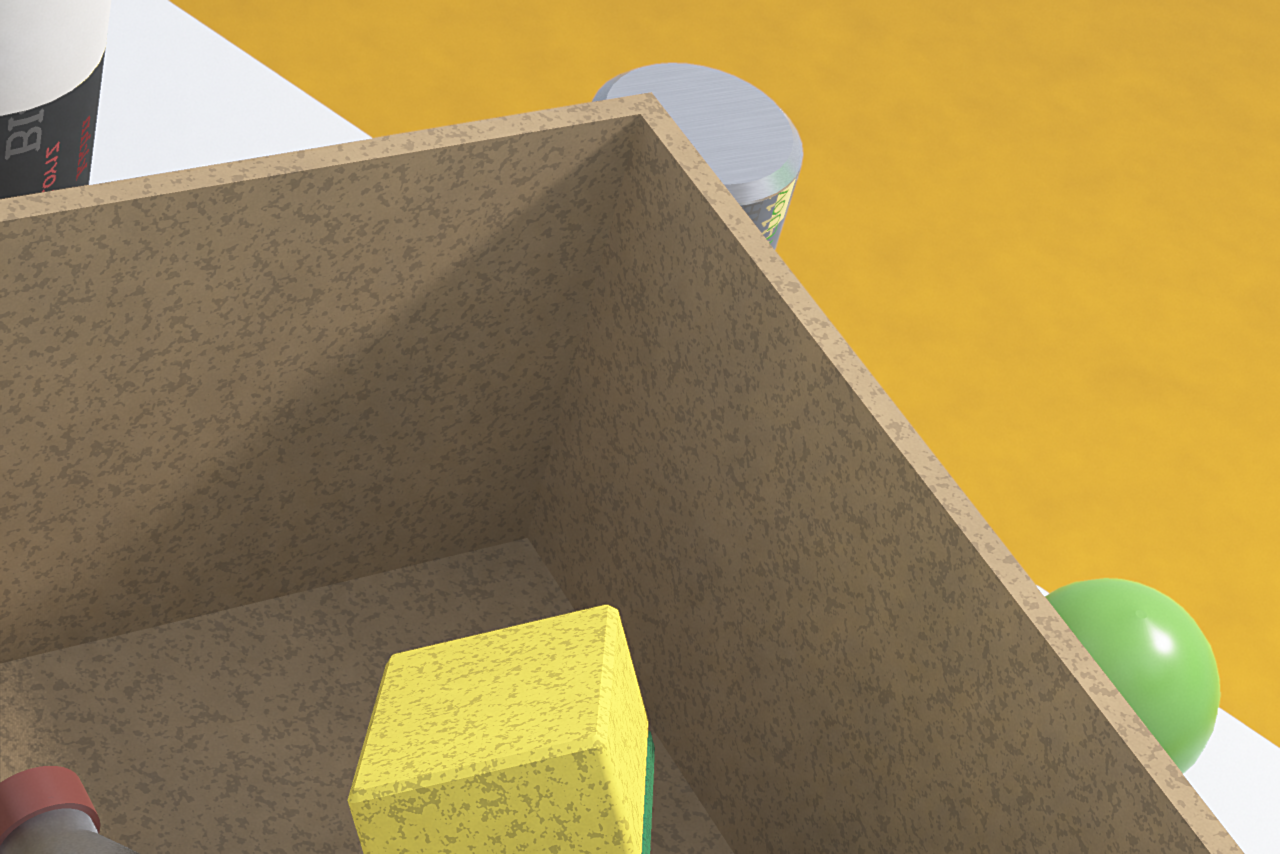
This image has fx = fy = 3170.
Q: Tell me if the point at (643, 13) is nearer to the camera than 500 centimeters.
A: Yes.
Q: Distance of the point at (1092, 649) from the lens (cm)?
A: Close to 91 centimeters.
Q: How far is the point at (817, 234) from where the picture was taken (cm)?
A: Approximately 257 centimeters.
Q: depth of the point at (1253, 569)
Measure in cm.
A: Estimated at 238 centimeters.
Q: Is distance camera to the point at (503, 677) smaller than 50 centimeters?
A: No.
